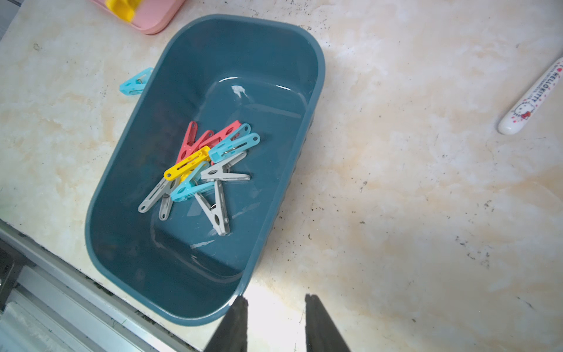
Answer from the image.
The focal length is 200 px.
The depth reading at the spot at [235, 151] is 218 millimeters.
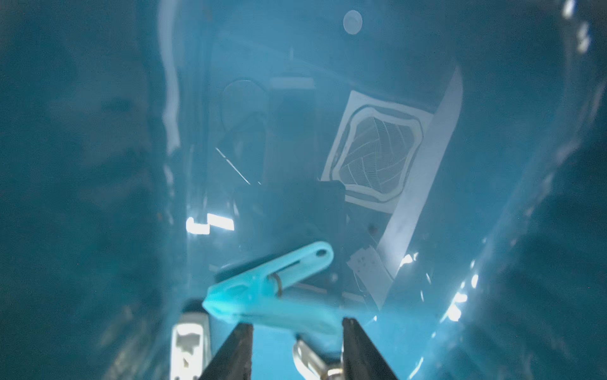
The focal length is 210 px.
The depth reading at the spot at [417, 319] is 115 millimeters.
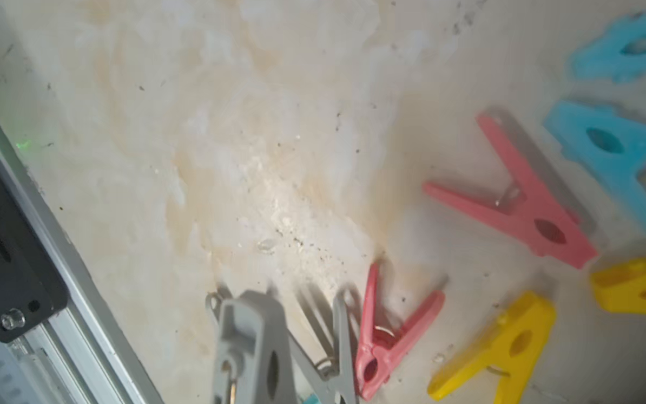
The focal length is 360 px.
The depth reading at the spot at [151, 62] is 161 millimeters.
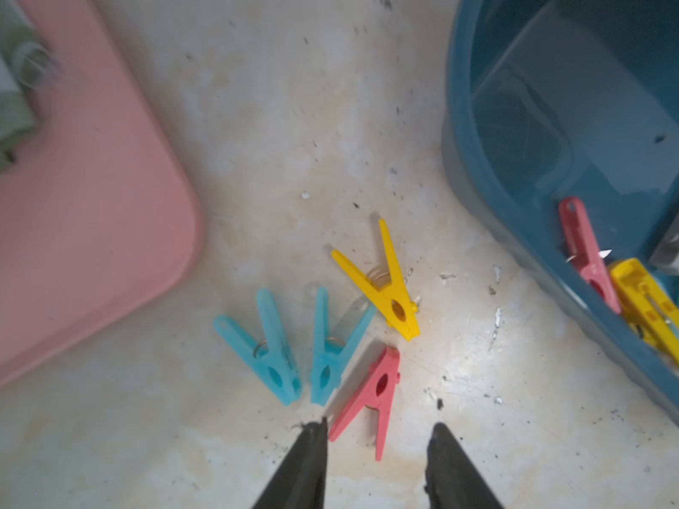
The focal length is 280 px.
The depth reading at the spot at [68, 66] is 149 millimeters.
